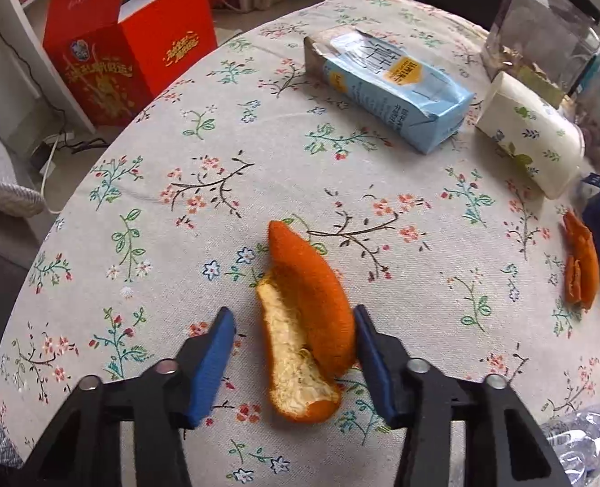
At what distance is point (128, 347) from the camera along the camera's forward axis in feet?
0.370

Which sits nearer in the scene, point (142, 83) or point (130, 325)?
point (130, 325)

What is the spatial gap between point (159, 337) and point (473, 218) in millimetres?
182

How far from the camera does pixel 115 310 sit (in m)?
0.120

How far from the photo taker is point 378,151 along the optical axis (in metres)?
0.156

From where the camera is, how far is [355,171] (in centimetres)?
15.0

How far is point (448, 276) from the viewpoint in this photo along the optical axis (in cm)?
12.8

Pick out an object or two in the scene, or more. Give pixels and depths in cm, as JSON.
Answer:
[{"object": "red box", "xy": [128, 43], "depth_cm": 29.5}, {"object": "large orange peel", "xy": [305, 326], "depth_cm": 10.8}]

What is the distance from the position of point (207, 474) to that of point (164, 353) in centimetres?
6.4

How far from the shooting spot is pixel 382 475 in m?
0.091

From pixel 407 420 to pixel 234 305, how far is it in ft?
0.291

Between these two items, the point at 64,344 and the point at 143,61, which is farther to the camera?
the point at 143,61

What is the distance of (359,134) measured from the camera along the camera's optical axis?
161mm

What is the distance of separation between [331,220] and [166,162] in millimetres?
108

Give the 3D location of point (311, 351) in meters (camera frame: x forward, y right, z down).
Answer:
(0.105, 0.005, 0.043)

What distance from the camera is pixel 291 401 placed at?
9.4 cm

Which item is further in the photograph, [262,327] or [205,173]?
[205,173]

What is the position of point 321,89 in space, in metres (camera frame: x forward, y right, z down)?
(0.179, 0.017, -0.112)
